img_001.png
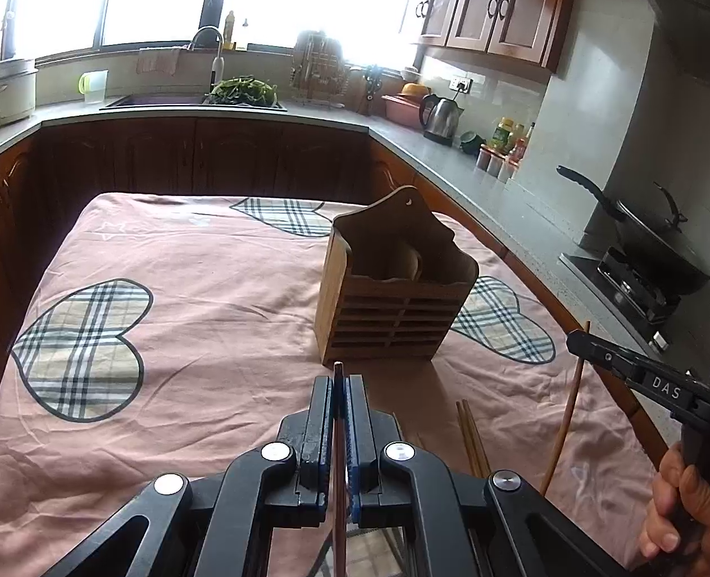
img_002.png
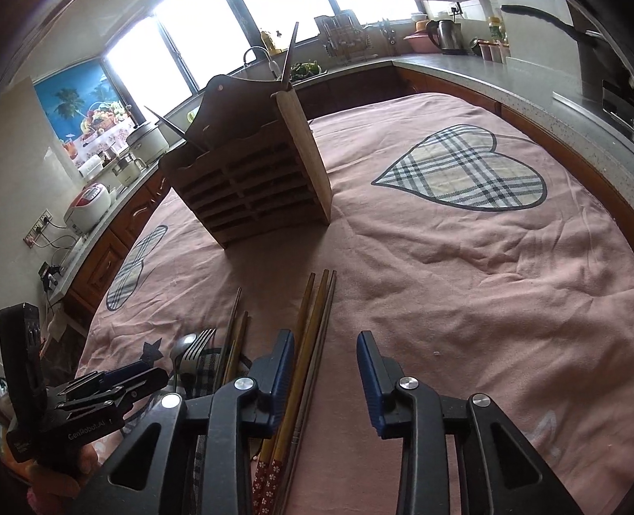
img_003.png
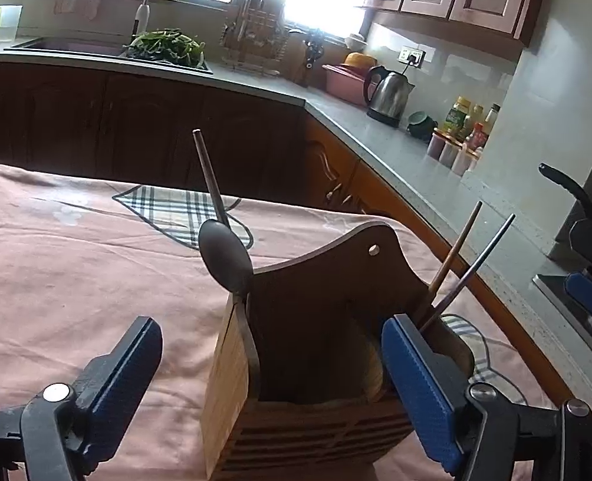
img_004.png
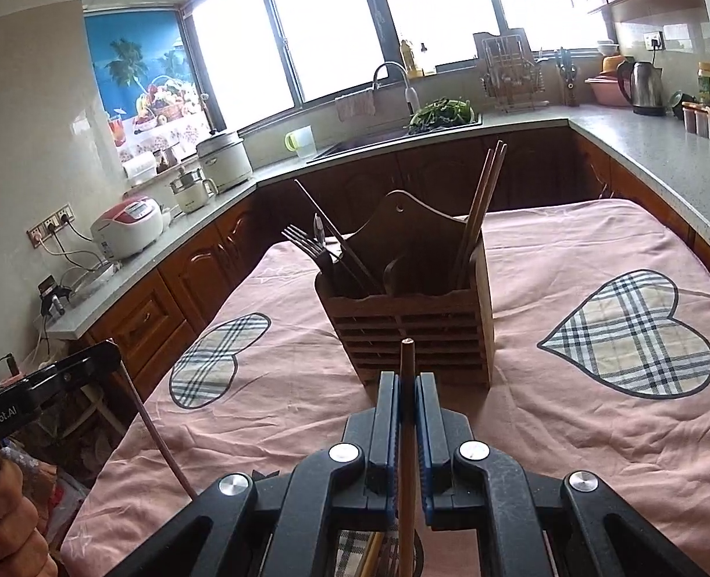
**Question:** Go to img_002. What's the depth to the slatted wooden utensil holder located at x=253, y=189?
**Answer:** Somewhere near 231 mm.

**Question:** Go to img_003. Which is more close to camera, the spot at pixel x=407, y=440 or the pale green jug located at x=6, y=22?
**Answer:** The spot at pixel x=407, y=440 is the nearer one.

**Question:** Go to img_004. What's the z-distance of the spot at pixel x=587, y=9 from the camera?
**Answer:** About 973 mm from the camera.

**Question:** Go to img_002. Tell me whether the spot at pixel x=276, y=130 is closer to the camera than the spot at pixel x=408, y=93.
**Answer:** Yes

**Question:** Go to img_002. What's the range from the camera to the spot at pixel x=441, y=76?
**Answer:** The spot at pixel x=441, y=76 sits about 500 mm away.

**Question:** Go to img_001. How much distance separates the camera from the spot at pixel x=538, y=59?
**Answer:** Approximately 821 mm.

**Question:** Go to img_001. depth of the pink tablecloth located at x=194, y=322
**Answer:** Its depth is about 359 mm.

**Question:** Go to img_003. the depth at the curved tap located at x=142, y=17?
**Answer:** Somewhere near 1245 mm.

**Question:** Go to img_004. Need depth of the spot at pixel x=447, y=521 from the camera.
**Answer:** I'd estimate 65 mm.

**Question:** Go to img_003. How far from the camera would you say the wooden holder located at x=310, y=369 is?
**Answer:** It's 229 mm away.

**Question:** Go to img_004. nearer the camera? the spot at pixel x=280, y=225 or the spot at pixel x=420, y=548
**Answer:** I'd say the spot at pixel x=420, y=548.

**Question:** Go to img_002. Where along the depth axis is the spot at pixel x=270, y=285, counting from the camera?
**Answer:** About 219 mm.

